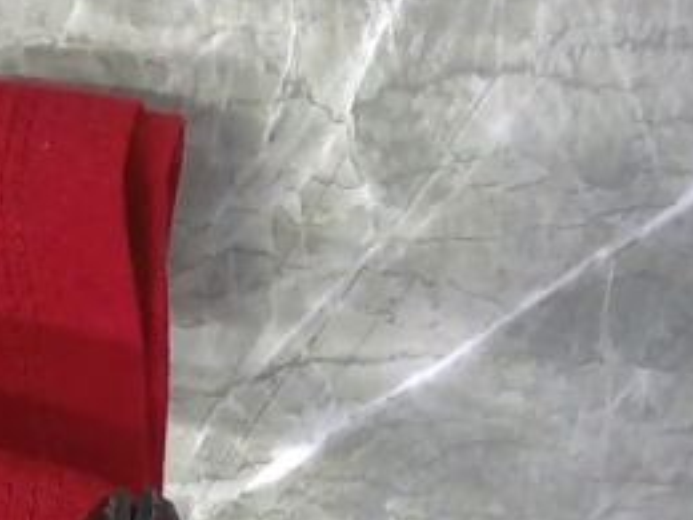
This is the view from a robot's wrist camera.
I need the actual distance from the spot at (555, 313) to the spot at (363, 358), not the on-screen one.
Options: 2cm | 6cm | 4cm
4cm

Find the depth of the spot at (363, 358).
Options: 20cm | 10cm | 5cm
20cm

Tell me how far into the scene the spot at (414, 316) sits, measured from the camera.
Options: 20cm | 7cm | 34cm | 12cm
20cm

